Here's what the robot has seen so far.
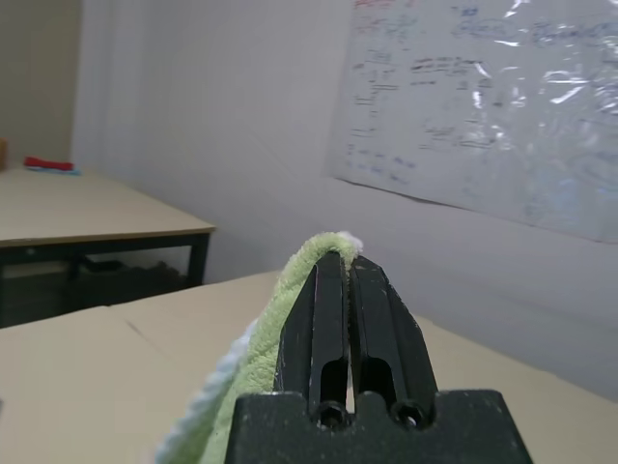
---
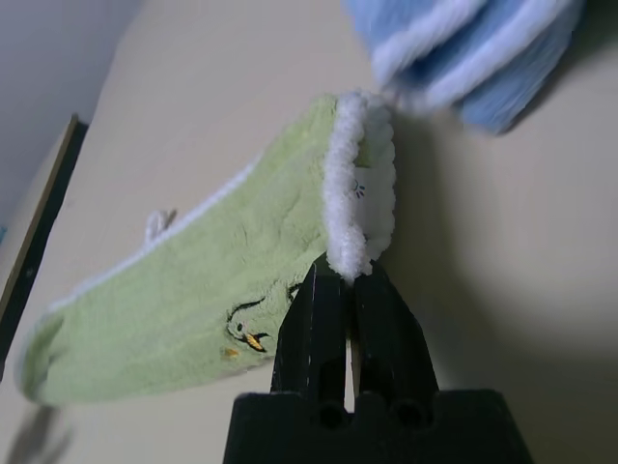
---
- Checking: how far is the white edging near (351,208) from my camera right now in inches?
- 4.9 inches
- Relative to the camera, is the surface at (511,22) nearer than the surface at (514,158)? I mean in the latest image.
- yes
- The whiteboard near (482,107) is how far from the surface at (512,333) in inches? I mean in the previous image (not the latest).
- 26.2 inches
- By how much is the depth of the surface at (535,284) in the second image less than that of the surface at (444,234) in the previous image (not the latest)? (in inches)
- 42.7 inches
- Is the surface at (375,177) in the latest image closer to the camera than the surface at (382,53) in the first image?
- yes
